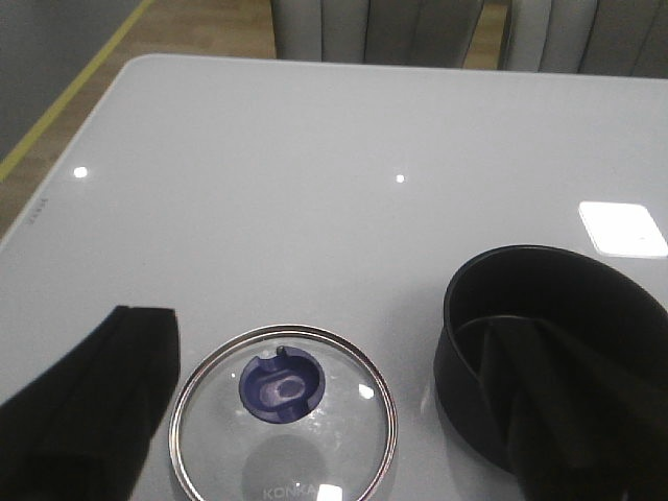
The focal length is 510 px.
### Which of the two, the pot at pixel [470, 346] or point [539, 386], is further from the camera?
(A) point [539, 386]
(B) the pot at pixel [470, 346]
B

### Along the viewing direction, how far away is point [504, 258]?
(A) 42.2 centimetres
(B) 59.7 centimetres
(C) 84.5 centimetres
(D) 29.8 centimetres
A

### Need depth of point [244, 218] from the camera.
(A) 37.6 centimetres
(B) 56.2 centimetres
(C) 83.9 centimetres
B

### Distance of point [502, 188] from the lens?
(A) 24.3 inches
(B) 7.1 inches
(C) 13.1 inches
A

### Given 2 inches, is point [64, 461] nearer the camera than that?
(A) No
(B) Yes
A

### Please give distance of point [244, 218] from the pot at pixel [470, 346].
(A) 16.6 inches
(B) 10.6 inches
B

